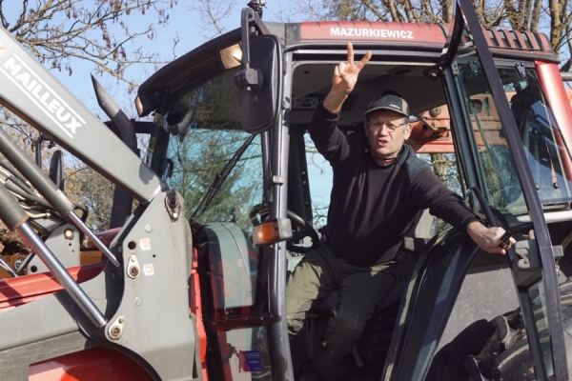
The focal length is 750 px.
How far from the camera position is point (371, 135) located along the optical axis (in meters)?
3.50

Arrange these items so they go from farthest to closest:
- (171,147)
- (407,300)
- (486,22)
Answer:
(486,22)
(171,147)
(407,300)

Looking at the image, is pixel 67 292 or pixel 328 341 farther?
pixel 328 341

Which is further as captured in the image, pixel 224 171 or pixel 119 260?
pixel 224 171

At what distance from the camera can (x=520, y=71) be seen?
3225mm

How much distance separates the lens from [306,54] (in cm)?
304

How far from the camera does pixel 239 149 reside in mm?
3248

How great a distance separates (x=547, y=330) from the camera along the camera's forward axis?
8.65ft

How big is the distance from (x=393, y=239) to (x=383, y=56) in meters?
0.86

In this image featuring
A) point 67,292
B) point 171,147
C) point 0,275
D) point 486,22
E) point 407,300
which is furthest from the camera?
point 486,22

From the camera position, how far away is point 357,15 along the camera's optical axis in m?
11.7

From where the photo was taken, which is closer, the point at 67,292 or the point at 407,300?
the point at 67,292

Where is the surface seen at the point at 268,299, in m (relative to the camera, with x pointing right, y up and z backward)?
(-0.07, -0.42, -2.91)

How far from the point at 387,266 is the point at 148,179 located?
131 centimetres

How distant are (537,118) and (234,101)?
1.29 metres

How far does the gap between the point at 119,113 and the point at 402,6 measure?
8.73 meters

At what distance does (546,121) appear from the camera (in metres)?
3.17

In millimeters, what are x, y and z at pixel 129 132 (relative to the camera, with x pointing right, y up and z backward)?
(-661, 243, -3158)

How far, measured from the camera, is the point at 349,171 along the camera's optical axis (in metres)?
3.51

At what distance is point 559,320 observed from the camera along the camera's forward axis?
103 inches

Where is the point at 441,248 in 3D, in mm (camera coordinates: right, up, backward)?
(658, -243, -3160)

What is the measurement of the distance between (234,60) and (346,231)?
1030mm

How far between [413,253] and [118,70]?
7.25 m
